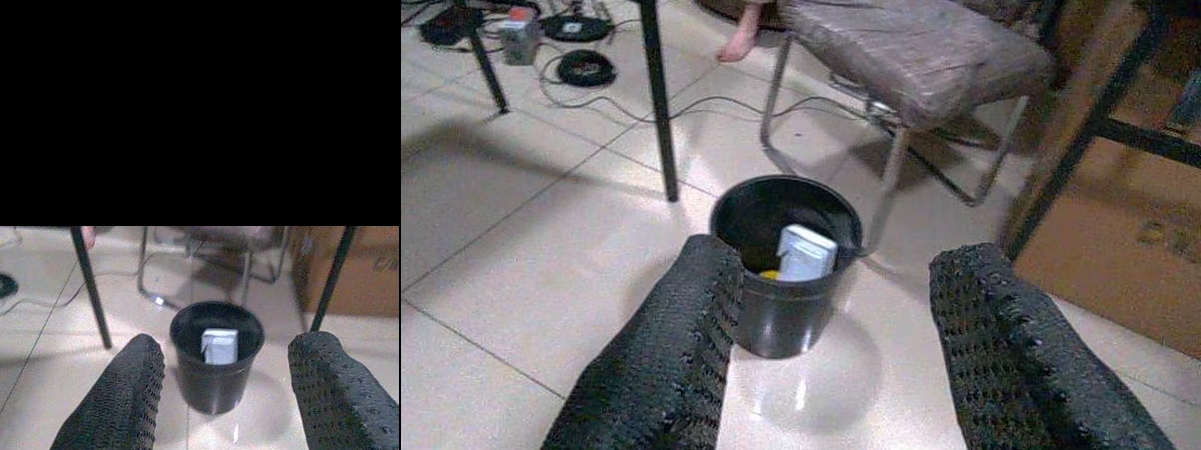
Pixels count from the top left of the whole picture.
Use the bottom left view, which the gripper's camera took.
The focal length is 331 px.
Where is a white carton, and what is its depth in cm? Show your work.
Pixel: (219, 347)
Edge pixels: (201, 347), (238, 347)
Span in the image = 238 − 201 = 37 px
True span ≈ 11.4 cm
Depth = focal length × true span / span in the image = 331 × 11.4 / 37 = 102.0 cm
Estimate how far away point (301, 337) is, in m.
0.103
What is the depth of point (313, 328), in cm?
108.8
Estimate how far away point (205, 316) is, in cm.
99.2
